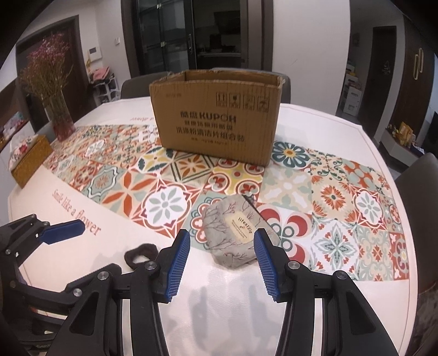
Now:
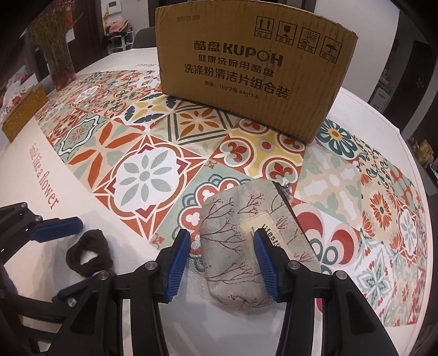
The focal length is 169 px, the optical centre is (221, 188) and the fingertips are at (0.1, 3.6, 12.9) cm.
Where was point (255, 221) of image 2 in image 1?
[234, 216]
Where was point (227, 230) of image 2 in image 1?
[216, 222]
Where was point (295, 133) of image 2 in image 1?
[255, 161]
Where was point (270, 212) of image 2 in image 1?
[242, 211]
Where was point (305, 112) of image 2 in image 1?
[257, 147]
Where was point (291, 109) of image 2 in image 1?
[248, 147]
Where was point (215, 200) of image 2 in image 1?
[208, 208]
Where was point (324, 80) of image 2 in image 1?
[263, 125]
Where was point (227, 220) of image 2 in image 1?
[215, 217]
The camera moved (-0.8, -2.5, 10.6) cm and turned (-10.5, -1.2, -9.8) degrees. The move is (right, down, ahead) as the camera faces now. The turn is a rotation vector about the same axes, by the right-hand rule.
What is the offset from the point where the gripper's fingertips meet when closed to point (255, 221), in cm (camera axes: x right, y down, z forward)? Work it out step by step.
Match in image 1: (234, 216)
Lens distortion: small
With the camera's turn undone = (234, 216) rotated by (10.5, 1.2, 9.8) degrees = (235, 187)
Shift in y = 187 - 221 = -34 px
Pixels from centre = 187 - 188 = -1 px
Depth = (focal length * move down - pixels from centre * move ahead) / shift = (169 * (-2.5) - (-1) * 10.6) / (-34) = (-422.5 - (-10.6)) / (-34) = -411.9 / (-34) = 12.1 cm
Right of the camera = (x - centre x) * depth / focal length = (255 - 221) * 12.1 / 169 = 2.4 cm
Down from the camera = (y - centre y) * depth / focal length = (221 - 188) * 12.1 / 169 = 2.4 cm
From the fingertips = (right, down, depth) - fingertips = (2.4, 2.4, 12.1) - (0.1, 3.6, 12.9) = (2.3, -1.2, -0.8) cm
Is that point where the fingertips would close? maybe
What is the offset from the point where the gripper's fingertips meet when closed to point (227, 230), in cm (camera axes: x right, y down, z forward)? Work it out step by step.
Match in image 1: (216, 222)
Lens distortion: small
With the camera's turn undone = (216, 222) rotated by (10.5, 1.2, 9.8) degrees = (217, 190)
Shift in y = 190 - 230 = -40 px
Pixels from centre = 190 - 188 = 2 px
Depth = (focal length * move down - pixels from centre * move ahead) / shift = (169 * (-2.5) - 2 * 10.6) / (-40) = (-422.5 - 21.2) / (-40) = -443.7 / (-40) = 11.1 cm
Right of the camera = (x - centre x) * depth / focal length = (227 - 221) * 11.1 / 169 = 0.4 cm
Down from the camera = (y - centre y) * depth / focal length = (230 - 188) * 11.1 / 169 = 2.8 cm
From the fingertips = (right, down, depth) - fingertips = (0.4, 2.8, 11.1) - (0.1, 3.6, 12.9) = (0.3, -0.8, -1.8) cm
Is that point where the fingertips would close? maybe
